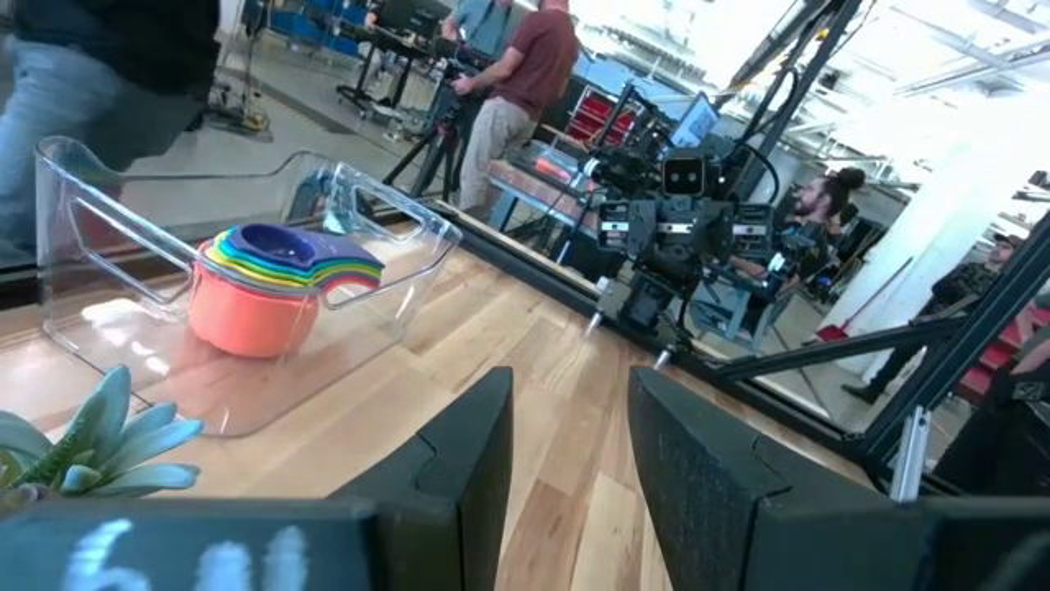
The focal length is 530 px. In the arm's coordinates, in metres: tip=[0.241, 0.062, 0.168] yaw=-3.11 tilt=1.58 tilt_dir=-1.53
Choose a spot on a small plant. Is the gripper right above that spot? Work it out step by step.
Small plant: at (86, 467)
Where the gripper would land: below the picture
Offset right in the picture ≈ -0.103 m
Offset up in the picture ≈ 0.022 m
Picture right, in the arm's axes = (cos(yaw), sin(yaw)) = (cos(-3.11), sin(-3.11)) = (-1.000, -0.032)
Picture up, in the arm's axes = (-sin(yaw), cos(yaw)) = (0.032, -1.000)
Move = offset right · picture right + offset up · picture up = -0.103 · (-1.000, -0.032) + 0.022 · (0.032, -1.000) = (0.104, -0.019) m
New position = tip + move = (0.241, 0.062) + (0.104, -0.019) = (0.345, 0.043) m
Distance to move = √(0.104² + (-0.019)²) = 0.106 m
Lined up (within 0.02 m)? 0.106 ≥ 0.02, so no
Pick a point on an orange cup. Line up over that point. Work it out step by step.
Orange cup: at (256, 325)
Where the gripper would land: below the picture
Offset right in the picture ≈ -0.139 m
Offset up in the picture ≈ 0.221 m
Picture right, in the arm's axes = (cos(yaw), sin(yaw)) = (cos(-3.11), sin(-3.11)) = (-1.000, -0.032)
Picture up, in the arm's axes = (-sin(yaw), cos(yaw)) = (0.032, -1.000)
Move = offset right · picture right + offset up · picture up = -0.139 · (-1.000, -0.032) + 0.221 · (0.032, -1.000) = (0.146, -0.217) m
New position = tip + move = (0.241, 0.062) + (0.146, -0.217) = (0.387, -0.155) m
Distance to move = √(0.146² + (-0.217)²) = 0.262 m
Lined up already (within 0.02 m)? 0.262 ≥ 0.02, so no
